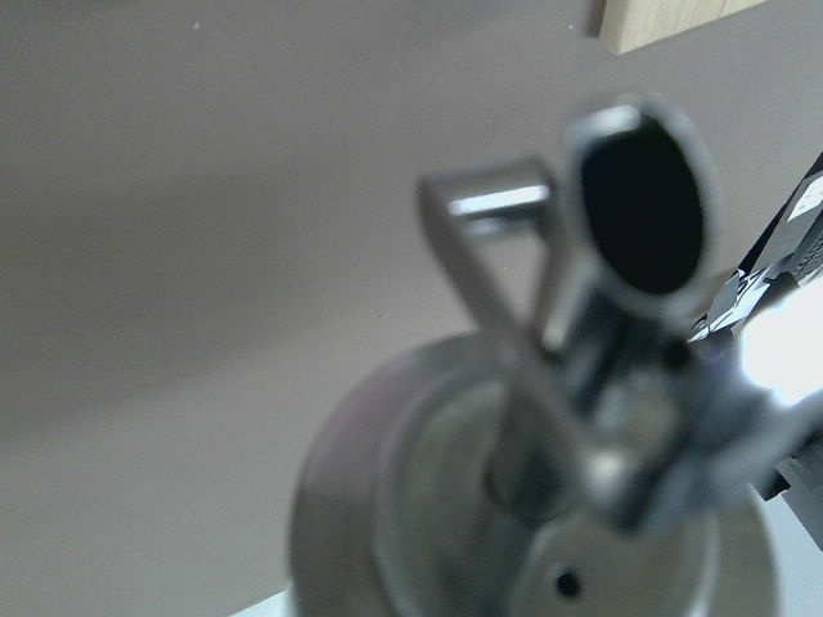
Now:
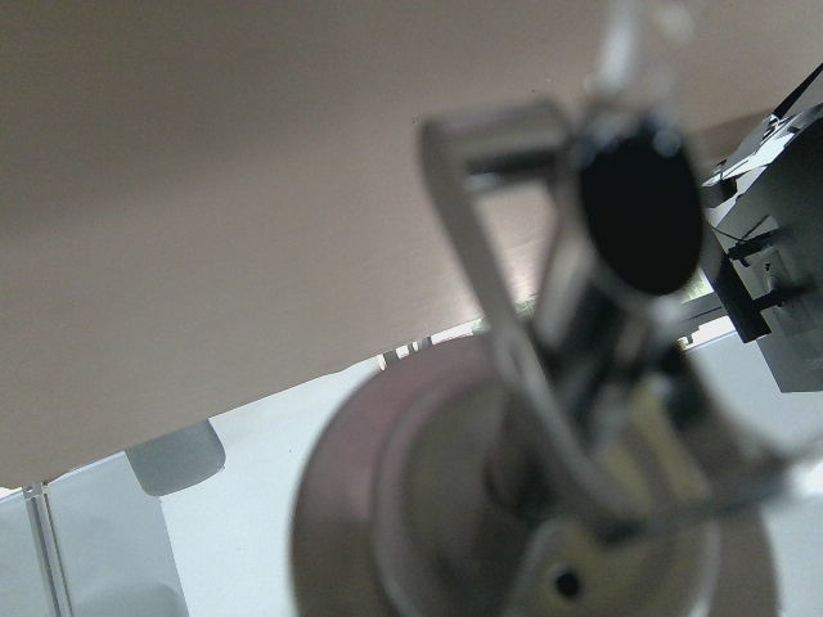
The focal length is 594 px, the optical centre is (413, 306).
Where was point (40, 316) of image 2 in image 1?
[13, 536]
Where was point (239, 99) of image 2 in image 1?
[208, 313]
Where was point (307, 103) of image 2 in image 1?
[275, 309]
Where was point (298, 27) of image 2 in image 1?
[258, 248]
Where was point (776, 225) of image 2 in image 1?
hidden
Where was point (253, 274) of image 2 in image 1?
[238, 472]
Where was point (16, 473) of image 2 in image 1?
out of view
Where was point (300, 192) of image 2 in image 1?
[277, 388]
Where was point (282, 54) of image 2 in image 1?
[245, 271]
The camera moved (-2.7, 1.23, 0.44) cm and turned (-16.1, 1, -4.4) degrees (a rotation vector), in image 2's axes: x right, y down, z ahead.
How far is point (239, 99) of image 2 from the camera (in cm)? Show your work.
In image 1: (208, 313)
Lens distortion: small
With the camera's turn undone = (208, 313) rotated by (16.1, -1, 4.4) degrees = (194, 124)
Parallax in x = 194 - 239 = -45 px
Pixels from centre = 194 - 413 = -219 px
Depth = (focal length · move right - pixels from centre · move ahead) / parallax = (594 · (-2.7) - (-219) · 0.44) / (-45) = (-1603.8 - (-96.36)) / (-45) = -1507.44 / (-45) = 33.5 cm
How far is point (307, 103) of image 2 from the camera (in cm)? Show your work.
In image 1: (275, 309)
Lens distortion: small
With the camera's turn undone = (275, 309) rotated by (16.1, -1, 4.4) degrees = (265, 126)
Parallax in x = 265 - 307 = -42 px
Pixels from centre = 265 - 413 = -148 px
Depth = (focal length · move right - pixels from centre · move ahead) / parallax = (594 · (-2.7) - (-148) · 0.44) / (-42) = (-1603.8 - (-65.12)) / (-42) = -1538.68 / (-42) = 36.6 cm
